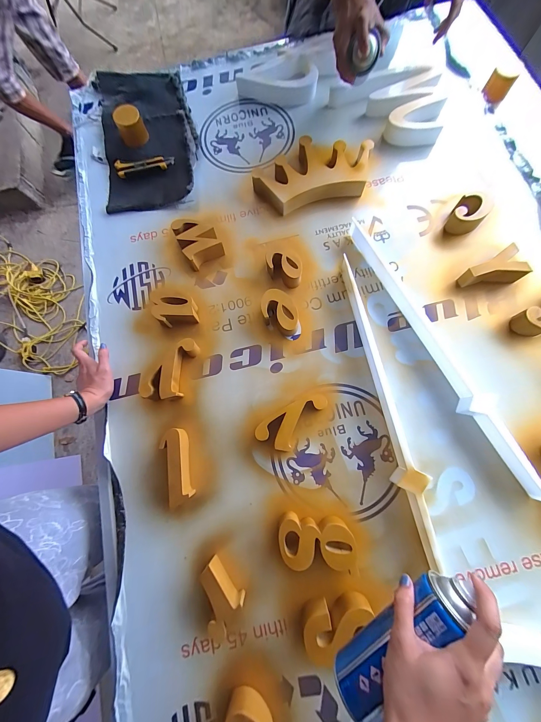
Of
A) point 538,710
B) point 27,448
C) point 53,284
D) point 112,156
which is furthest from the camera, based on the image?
point 53,284

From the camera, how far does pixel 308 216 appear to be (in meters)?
0.630

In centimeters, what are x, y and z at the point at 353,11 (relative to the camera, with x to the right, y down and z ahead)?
(15.7, -65.9, 50.2)

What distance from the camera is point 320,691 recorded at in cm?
41.7

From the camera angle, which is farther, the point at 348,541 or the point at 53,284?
the point at 53,284

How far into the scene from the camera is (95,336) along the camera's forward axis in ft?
1.890

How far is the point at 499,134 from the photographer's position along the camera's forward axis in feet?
2.110

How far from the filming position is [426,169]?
0.645 meters

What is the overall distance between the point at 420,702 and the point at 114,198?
38.60 inches

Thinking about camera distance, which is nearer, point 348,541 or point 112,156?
point 348,541

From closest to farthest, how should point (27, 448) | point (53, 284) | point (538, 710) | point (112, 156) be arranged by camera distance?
point (538, 710), point (112, 156), point (27, 448), point (53, 284)

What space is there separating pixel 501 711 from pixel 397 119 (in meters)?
1.134

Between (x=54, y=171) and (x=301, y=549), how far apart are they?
103.43 inches

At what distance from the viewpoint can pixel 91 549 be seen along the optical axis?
0.517 m

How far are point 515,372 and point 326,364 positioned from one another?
0.382 m

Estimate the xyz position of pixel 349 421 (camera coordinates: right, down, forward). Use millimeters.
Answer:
(151, 116, 508)

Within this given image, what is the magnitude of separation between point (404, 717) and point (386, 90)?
1066 millimetres

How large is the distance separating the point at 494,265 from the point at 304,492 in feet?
1.858

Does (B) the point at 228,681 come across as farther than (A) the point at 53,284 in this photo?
No

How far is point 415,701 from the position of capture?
0.226m

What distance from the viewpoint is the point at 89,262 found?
25.10 inches

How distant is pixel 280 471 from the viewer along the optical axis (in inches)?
19.42

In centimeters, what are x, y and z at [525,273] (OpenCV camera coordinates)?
(50.3, -17.3, 52.5)
